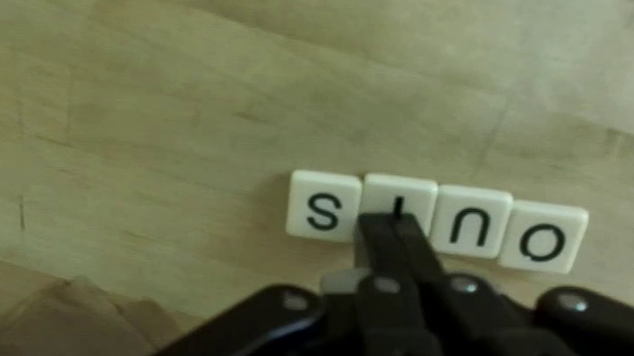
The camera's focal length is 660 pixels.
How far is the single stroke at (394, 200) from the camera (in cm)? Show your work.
Physical size ≈ 1.8 cm
Opposite edges: (364, 194), (433, 208)
Apparent size = √((433 - 364)² + (208 - 194)²) = 70 px
Distance from the camera = focal length · physical size / apparent size = 660 · 1.8 / 70 = 17.0 cm
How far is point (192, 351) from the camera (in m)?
0.106
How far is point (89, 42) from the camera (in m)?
0.163
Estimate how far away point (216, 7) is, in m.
0.155
